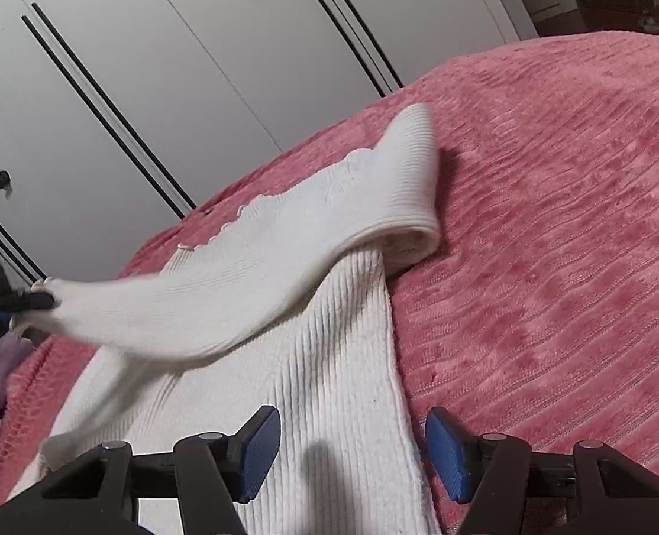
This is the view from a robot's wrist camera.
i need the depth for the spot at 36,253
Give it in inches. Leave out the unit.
61.3
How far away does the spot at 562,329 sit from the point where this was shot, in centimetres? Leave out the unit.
14.4
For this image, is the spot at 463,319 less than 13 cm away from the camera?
no
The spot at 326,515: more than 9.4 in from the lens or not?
no
